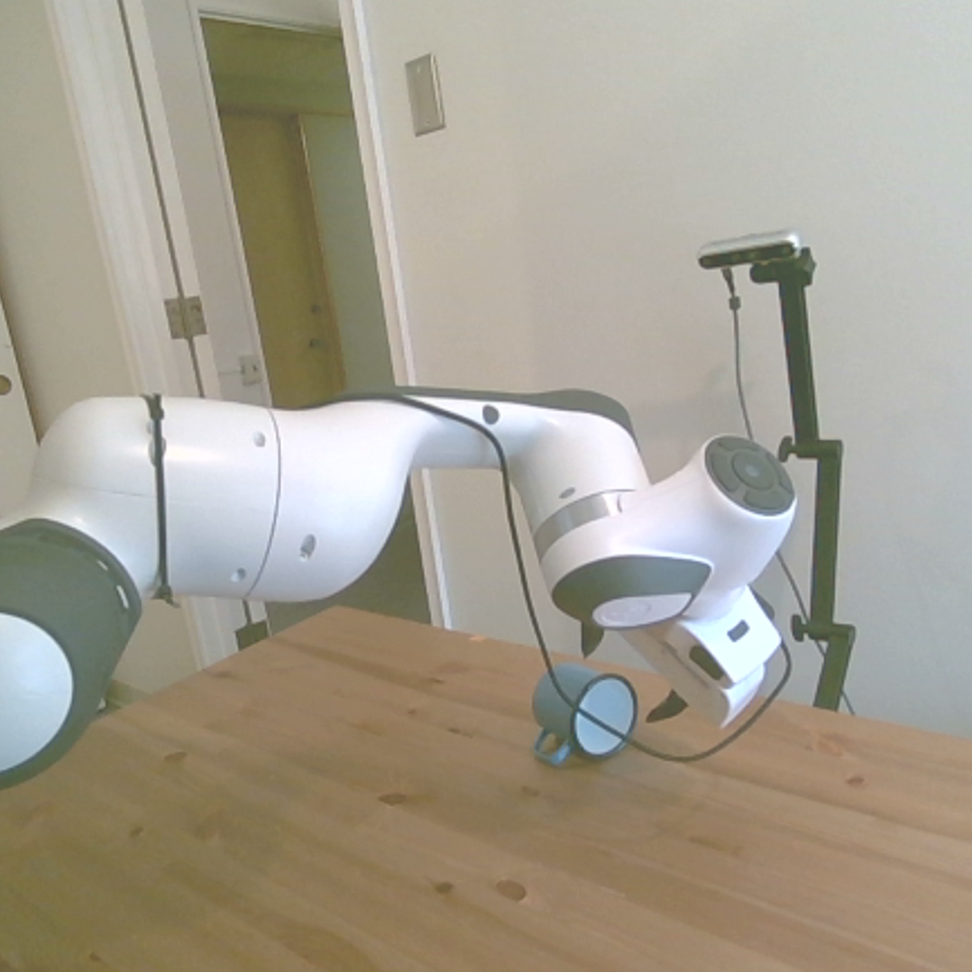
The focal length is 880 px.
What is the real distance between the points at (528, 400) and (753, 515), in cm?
17.4
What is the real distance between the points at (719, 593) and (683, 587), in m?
0.071
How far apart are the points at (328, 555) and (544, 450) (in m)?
0.223
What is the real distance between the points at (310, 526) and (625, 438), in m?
0.280
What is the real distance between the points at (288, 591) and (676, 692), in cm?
43.4
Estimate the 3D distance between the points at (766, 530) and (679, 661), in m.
0.194
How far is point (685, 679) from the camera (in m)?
0.742
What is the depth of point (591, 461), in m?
0.613
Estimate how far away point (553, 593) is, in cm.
60.4
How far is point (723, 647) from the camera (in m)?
0.674
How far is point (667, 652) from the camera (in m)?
0.745
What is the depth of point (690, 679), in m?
0.737
